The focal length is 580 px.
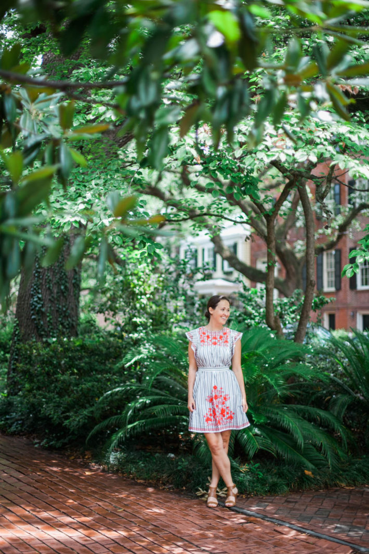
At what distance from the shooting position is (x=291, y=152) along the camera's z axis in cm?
581

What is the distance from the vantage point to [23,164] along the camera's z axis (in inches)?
82.8

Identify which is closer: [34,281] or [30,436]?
[30,436]

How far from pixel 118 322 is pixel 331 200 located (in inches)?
796

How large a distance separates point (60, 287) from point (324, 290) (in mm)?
22049

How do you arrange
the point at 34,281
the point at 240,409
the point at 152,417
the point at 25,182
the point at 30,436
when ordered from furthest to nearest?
the point at 34,281 → the point at 30,436 → the point at 152,417 → the point at 240,409 → the point at 25,182

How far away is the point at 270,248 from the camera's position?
8672 mm

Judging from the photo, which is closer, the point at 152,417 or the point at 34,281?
the point at 152,417

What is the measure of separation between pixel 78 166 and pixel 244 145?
2043mm

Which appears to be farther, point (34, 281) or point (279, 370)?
point (34, 281)

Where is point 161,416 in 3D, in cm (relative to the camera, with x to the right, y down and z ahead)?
(-27, 165, 684)

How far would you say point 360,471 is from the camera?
6.48 meters

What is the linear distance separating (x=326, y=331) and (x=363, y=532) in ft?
18.1

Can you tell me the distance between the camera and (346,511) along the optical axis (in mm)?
5246

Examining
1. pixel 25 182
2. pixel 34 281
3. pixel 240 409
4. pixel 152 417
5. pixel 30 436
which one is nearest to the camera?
pixel 25 182

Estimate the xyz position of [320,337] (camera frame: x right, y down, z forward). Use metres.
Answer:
(2.25, 1.01, 9.62)

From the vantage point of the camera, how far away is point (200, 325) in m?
10.7

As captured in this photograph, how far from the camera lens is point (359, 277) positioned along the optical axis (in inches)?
1150

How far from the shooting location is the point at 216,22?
5.60ft

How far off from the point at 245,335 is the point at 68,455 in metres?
2.78

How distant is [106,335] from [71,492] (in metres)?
4.74

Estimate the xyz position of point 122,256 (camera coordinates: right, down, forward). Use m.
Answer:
(-1.12, -0.37, 10.53)

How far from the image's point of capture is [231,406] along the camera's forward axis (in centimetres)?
561
